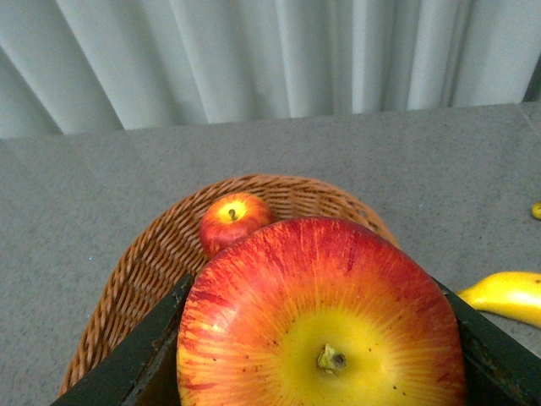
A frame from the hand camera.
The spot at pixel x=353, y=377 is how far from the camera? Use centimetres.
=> Looking through the camera, the spot at pixel x=353, y=377 is about 6.5 cm away.
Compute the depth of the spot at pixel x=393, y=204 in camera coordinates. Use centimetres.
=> The estimated depth of the spot at pixel x=393, y=204 from the camera is 38.0 cm.
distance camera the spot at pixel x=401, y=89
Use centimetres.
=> The depth of the spot at pixel x=401, y=89 is 51.9 cm.
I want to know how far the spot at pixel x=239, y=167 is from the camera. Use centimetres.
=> From where the picture was taken, the spot at pixel x=239, y=167 is about 47.2 cm away.
